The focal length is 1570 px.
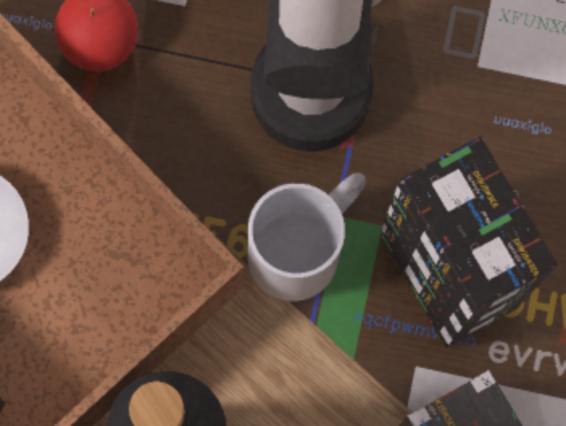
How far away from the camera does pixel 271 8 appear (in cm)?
107.8

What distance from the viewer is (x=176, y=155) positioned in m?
1.211

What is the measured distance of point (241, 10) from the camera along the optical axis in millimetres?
1240

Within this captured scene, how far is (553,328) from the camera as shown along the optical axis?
118.4 centimetres

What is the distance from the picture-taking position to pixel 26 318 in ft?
3.850

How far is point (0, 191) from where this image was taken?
117.9 cm
